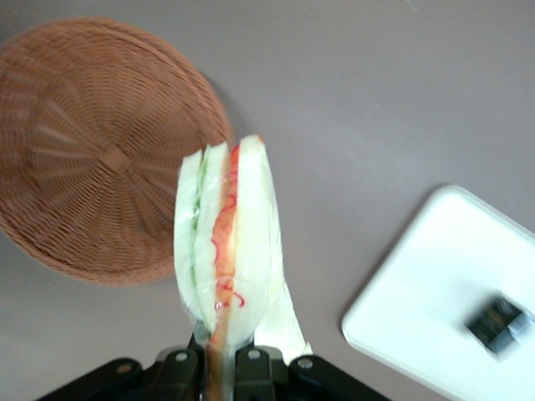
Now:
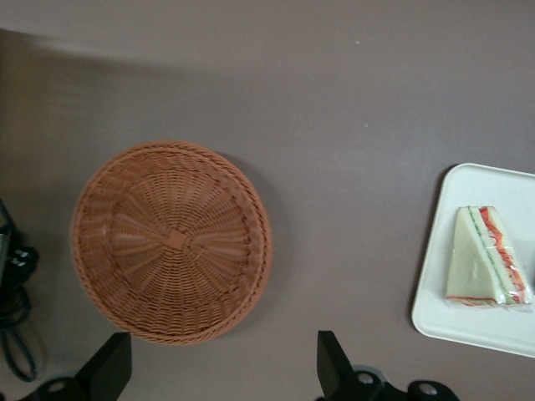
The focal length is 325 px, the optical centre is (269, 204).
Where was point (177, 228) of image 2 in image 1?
[119, 145]
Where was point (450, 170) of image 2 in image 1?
[441, 187]
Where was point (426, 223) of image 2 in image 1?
[395, 233]
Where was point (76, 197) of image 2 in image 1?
out of view
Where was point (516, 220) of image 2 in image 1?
[477, 258]
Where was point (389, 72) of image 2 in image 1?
[427, 54]
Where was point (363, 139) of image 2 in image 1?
[369, 120]
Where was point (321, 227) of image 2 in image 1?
[287, 201]
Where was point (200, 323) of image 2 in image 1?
[114, 262]
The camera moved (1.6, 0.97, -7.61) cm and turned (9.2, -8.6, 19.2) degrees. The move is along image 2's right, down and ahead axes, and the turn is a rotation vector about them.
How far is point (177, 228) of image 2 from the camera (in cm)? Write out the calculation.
Match in image 1: (119, 145)
Lens distortion: small
Corrected for the turn = (119, 145) rotated by (-9.2, 8.6, -19.2) degrees = (173, 240)
Parallax in y = 240 - 228 = 12 px
Pixels from centre = 240 - 204 = 36 px
Depth = (focal length · move down - pixels from centre · move ahead) / parallax = (325 · 0.97 - 36 · (-7.61)) / 12 = (315.25 - (-273.96)) / 12 = 589.21 / 12 = 49.1 cm
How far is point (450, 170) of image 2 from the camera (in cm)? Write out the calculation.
Match in image 1: (441, 187)
Lens distortion: small
Corrected for the turn = (441, 187) rotated by (-9.2, 8.6, -19.2) degrees = (498, 170)
Parallax in x = 498 - 450 = 48 px
Pixels from centre = 498 - 269 = 229 px
Depth = (focal length · move right - pixels from centre · move ahead) / parallax = (325 · 1.6 - 229 · (-7.61)) / 48 = (520 - (-1742.69)) / 48 = 2262.69 / 48 = 47.1 cm
